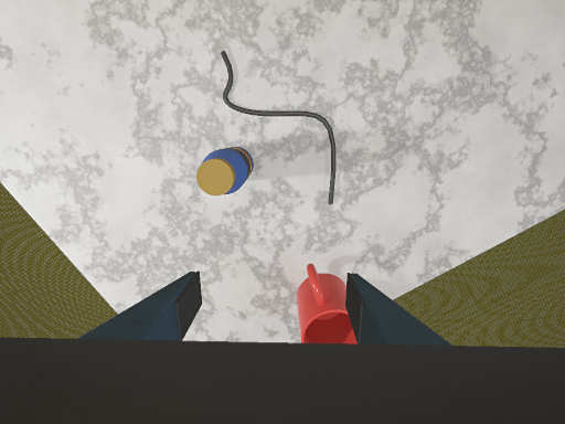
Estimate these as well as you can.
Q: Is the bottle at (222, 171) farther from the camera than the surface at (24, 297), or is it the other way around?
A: surface at (24, 297)
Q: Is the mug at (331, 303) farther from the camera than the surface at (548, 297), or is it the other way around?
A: surface at (548, 297)
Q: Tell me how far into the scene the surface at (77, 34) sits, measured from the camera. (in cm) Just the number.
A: 31
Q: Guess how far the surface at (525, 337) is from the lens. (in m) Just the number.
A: 1.14
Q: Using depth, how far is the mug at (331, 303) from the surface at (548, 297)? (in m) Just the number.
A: 1.27
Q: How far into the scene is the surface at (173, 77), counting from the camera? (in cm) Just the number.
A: 32
